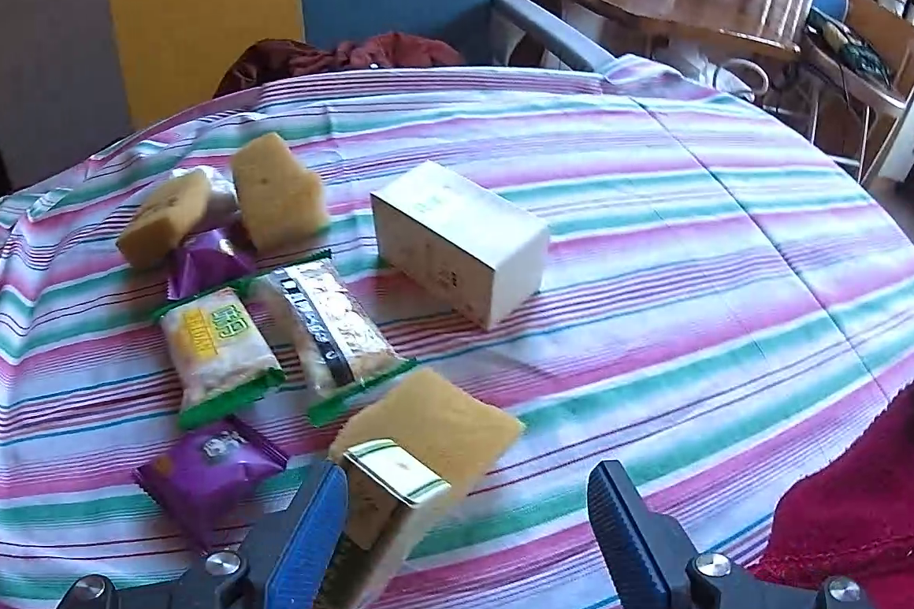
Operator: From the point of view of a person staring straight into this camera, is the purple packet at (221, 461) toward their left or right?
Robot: right
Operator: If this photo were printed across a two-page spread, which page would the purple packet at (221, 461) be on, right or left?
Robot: left
